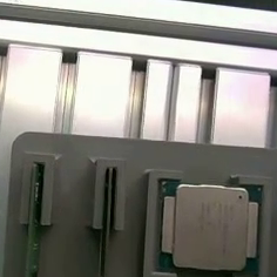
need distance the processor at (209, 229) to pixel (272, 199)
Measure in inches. 1.8 inches.
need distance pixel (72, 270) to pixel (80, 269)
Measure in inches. 0.2 inches.
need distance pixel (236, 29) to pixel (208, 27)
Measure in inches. 0.6 inches.
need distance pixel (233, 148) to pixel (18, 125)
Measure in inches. 4.7 inches.
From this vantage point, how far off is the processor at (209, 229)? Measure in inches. 9.6 inches.
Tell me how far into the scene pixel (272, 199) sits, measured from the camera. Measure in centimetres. 26.6 centimetres.
